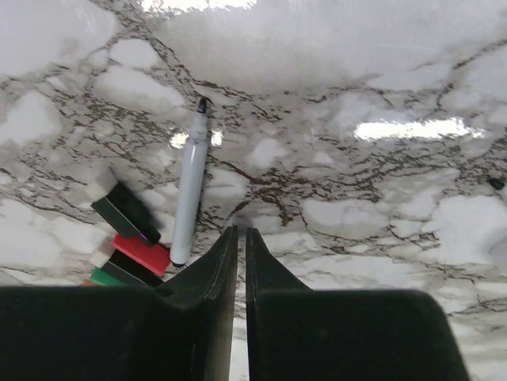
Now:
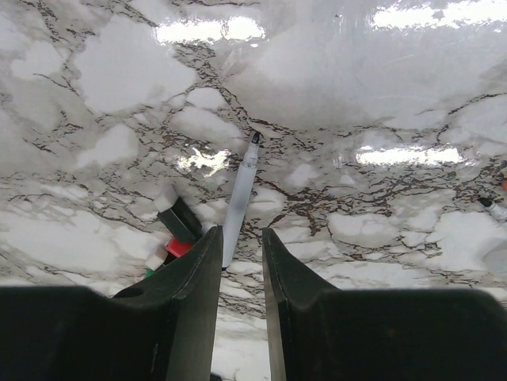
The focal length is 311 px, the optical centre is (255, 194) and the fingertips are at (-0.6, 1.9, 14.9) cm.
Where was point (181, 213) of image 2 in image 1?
[121, 202]
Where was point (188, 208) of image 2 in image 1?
[133, 195]
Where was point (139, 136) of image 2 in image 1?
[59, 106]
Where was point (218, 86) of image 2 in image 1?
[147, 37]
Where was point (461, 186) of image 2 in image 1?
[466, 164]
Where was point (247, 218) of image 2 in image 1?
[204, 206]
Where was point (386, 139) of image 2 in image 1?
[372, 104]
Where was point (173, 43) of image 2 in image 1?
out of view
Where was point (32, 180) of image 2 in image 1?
out of view
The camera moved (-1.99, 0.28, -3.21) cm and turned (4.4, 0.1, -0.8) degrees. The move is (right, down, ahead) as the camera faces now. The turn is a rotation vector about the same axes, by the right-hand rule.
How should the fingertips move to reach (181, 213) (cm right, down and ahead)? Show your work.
Match in image 1: (121, 202)
Lens distortion: small
Without the rotation = (121, 202) rotated by (-4.4, -0.1, 0.8) degrees = (119, 224)
Disparity in x = 119 - 181 = -62 px
Pixels from centre = 119 - 255 = -136 px
Depth = (focal length * move right - pixels from centre * move ahead) / disparity = (311 * (-1.99) - (-136) * (-3.21)) / (-62) = (-618.89 - 436.56) / (-62) = -1055.45 / (-62) = 17.0 cm
Right of the camera = (x - centre x) * depth / focal length = (181 - 255) * 17.0 / 311 = -4.0 cm
Down from the camera = (y - centre y) * depth / focal length = (213 - 194) * 17.0 / 311 = 1.0 cm
From the fingertips = (right, down, depth) - fingertips = (-4.0, 1.0, 17.0) - (-0.6, 1.9, 14.9) = (-3.4, -0.9, 2.1) cm
Between the fingers? no
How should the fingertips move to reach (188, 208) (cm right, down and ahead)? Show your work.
Match in image 1: (133, 195)
Lens distortion: small
Without the rotation = (133, 195) rotated by (-4.4, -0.1, 0.8) degrees = (132, 217)
Disparity in x = 132 - 188 = -56 px
Pixels from centre = 132 - 255 = -123 px
Depth = (focal length * move right - pixels from centre * move ahead) / disparity = (311 * (-1.99) - (-123) * (-3.21)) / (-56) = (-618.89 - 394.83) / (-56) = -1013.72 / (-56) = 18.1 cm
Right of the camera = (x - centre x) * depth / focal length = (188 - 255) * 18.1 / 311 = -3.9 cm
Down from the camera = (y - centre y) * depth / focal length = (208 - 194) * 18.1 / 311 = 0.8 cm
From the fingertips = (right, down, depth) - fingertips = (-3.9, 0.8, 18.1) - (-0.6, 1.9, 14.9) = (-3.3, -1.1, 3.2) cm
Between the fingers? no
